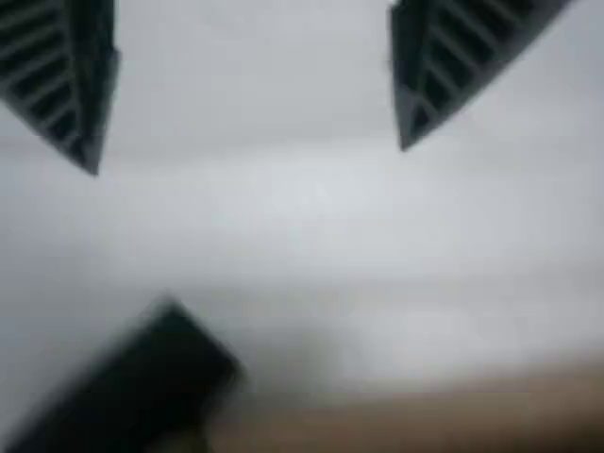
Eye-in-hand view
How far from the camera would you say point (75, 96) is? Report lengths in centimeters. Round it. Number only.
8
